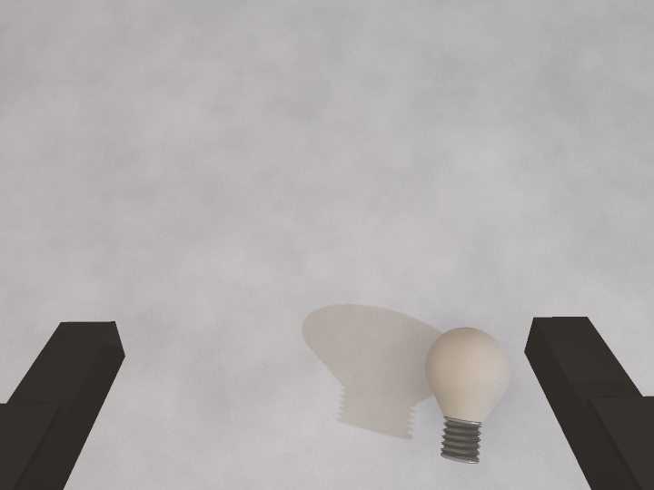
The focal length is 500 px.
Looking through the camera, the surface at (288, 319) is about 25 centimeters away.
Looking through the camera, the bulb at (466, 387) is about 21 centimeters away.
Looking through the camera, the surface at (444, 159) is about 27 centimeters away.
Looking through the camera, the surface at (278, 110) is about 28 centimeters away.
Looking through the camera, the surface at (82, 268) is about 26 centimeters away.
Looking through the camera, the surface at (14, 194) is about 28 centimeters away.
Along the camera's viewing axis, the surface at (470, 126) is 27 centimeters out.
